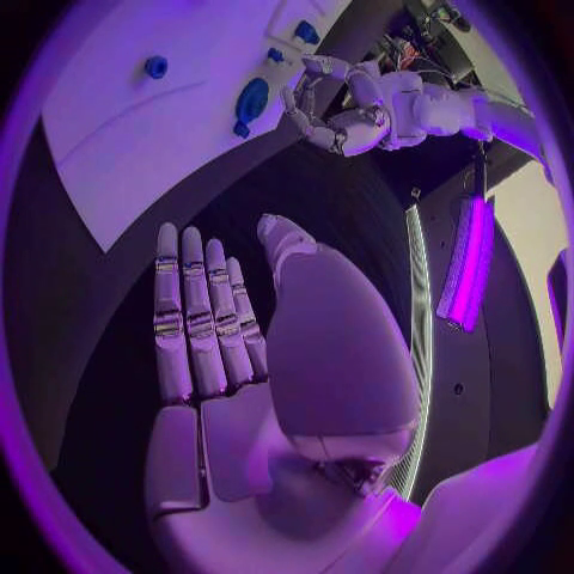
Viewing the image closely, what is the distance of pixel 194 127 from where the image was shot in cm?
13.2

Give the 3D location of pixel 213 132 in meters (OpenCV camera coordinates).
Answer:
(-0.093, -0.165, 0.165)

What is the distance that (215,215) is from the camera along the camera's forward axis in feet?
1.034

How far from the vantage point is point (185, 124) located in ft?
0.390

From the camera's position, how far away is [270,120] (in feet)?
0.867

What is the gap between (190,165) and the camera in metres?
0.173

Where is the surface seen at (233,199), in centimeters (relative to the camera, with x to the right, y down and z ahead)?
(-11.4, -16.3, 34.4)

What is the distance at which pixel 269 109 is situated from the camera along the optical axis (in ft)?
0.751

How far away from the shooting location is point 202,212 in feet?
0.987

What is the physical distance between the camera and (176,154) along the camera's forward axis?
13.7 cm

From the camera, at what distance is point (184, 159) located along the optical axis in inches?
6.10

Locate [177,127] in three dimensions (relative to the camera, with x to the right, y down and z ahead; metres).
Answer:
(-0.107, -0.130, 0.111)
